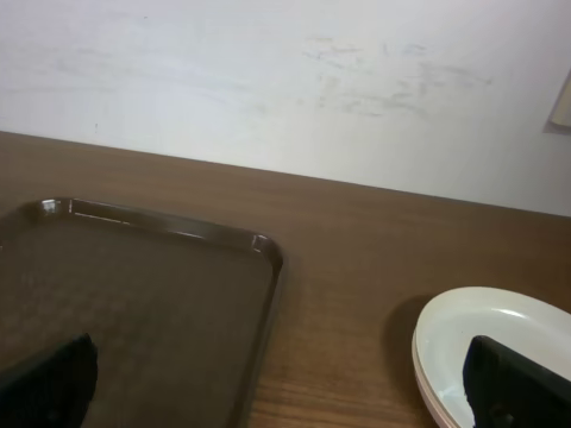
distance from camera to the point at (220, 315) (centimeters): 33.5
the tray near (115, 285) camera depth (centimeters): 35.0
